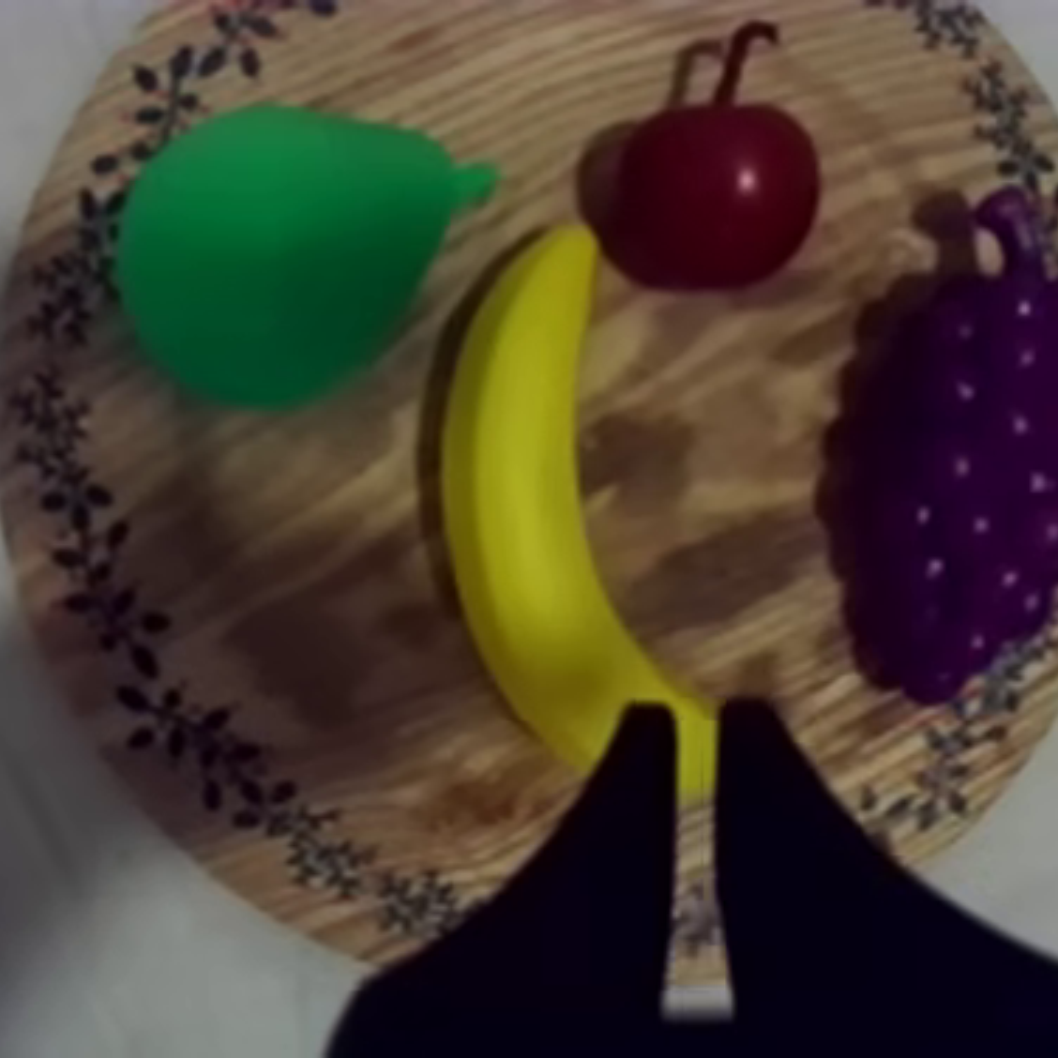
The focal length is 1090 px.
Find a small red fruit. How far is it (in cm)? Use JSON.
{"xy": [716, 178], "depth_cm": 23.8}
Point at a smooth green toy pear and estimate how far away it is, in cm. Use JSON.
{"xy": [291, 206], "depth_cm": 20.3}
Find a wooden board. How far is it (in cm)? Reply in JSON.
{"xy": [302, 730], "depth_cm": 26.8}
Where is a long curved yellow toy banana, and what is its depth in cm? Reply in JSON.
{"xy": [572, 671], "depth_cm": 25.2}
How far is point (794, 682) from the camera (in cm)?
30.9
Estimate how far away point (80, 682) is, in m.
0.245
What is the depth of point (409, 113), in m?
0.261
